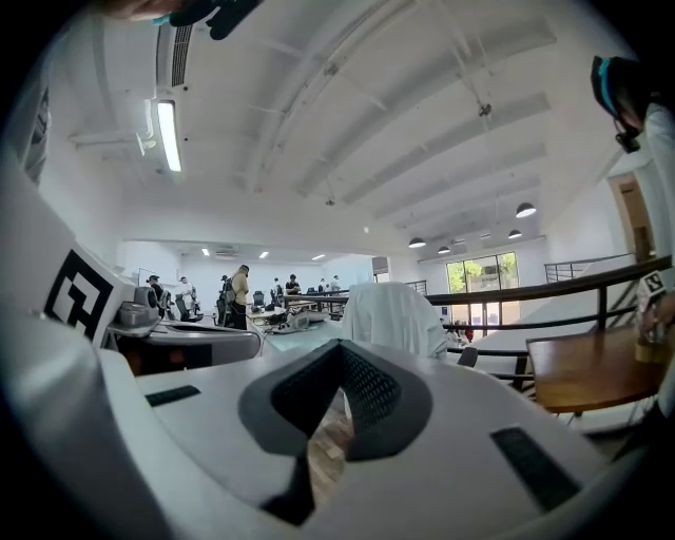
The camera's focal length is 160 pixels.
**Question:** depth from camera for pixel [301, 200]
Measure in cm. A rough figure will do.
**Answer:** Roughly 425 cm.

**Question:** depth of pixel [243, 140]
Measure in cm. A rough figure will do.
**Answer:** Around 214 cm.

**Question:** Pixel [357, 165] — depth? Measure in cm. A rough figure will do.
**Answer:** About 335 cm from the camera.

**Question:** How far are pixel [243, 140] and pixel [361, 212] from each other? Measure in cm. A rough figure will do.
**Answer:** Around 398 cm.

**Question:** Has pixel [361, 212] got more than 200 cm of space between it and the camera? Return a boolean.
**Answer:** True

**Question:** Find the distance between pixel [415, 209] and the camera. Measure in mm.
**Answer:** Approximately 4996 mm.

